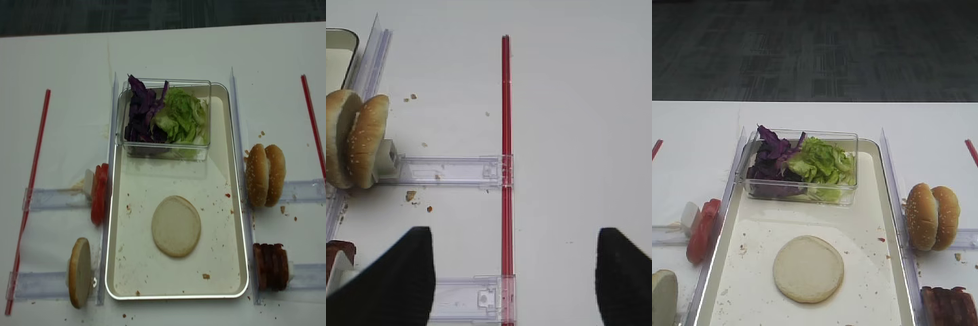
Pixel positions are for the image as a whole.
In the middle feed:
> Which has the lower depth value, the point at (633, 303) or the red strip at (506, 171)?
The point at (633, 303)
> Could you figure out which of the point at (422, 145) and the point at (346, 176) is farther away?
The point at (422, 145)
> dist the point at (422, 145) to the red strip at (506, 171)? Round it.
10 centimeters
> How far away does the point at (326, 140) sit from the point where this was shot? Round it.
33 centimeters
